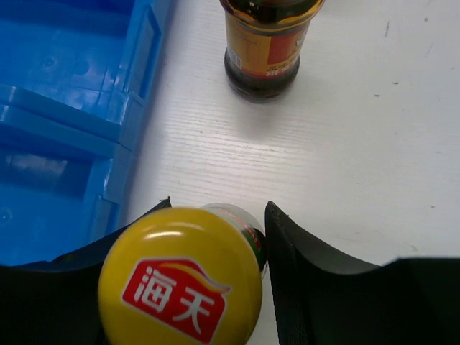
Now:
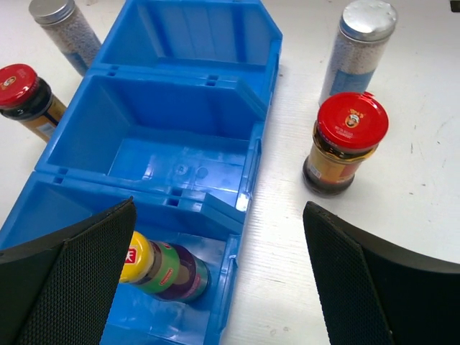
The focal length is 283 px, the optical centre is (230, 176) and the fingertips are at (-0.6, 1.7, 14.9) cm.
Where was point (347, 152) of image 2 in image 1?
[269, 5]
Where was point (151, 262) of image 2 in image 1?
out of view
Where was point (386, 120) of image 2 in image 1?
out of view
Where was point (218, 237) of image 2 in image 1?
[83, 159]
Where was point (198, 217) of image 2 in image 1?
[11, 128]
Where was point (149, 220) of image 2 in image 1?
out of view
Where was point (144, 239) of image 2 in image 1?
out of view
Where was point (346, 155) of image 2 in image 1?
[267, 12]
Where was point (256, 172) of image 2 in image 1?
[156, 65]
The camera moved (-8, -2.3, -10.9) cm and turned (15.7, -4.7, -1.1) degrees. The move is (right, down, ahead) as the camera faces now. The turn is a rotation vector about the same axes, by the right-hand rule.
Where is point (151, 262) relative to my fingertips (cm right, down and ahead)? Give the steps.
Match in image 1: out of view, so can't triangulate
Estimated depth: about 18.6 cm
Right of the camera = (x - centre x) * depth / focal length = (151 - 230) * 18.6 / 283 = -5.2 cm
Down from the camera = (y - centre y) * depth / focal length = (262 - 176) * 18.6 / 283 = 5.7 cm
Offset = (right, down, depth) - fingertips = (-5.2, 5.7, 18.6) - (-0.6, 1.7, 14.9) = (-4.6, 4.0, 3.7) cm
Between the fingers? no
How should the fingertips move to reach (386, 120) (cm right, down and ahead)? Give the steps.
Match in image 1: out of view, so can't triangulate
Estimated depth: about 26.3 cm
Right of the camera: about 14.7 cm
Down from the camera: about -5.3 cm
Offset = (right, down, depth) - fingertips = (14.7, -5.3, 26.3) - (-0.6, 1.7, 14.9) = (15.3, -7.0, 11.4) cm
Between the fingers? no
